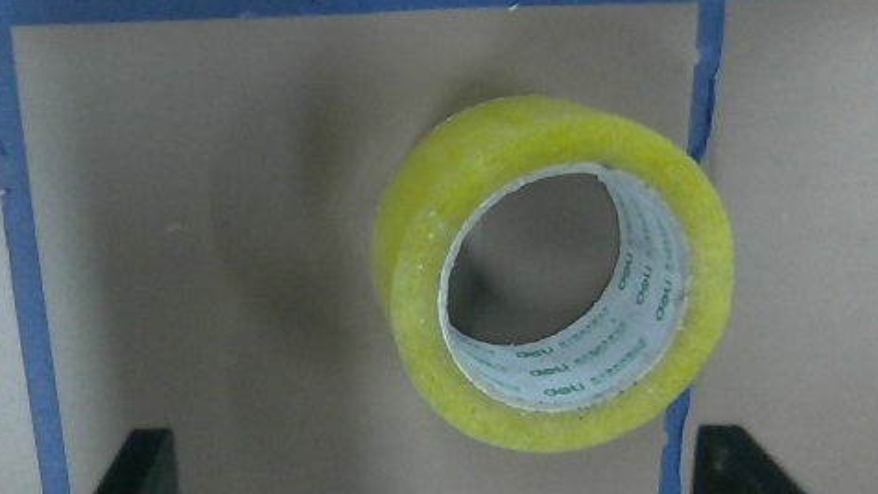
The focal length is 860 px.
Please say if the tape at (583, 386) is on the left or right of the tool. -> Hmm, right.
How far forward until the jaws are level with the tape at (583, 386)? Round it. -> The tape at (583, 386) is 0.13 meters ahead.
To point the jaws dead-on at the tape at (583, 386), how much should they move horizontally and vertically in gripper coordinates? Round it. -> Move 0.06 meters to the right and 0.04 meters down.
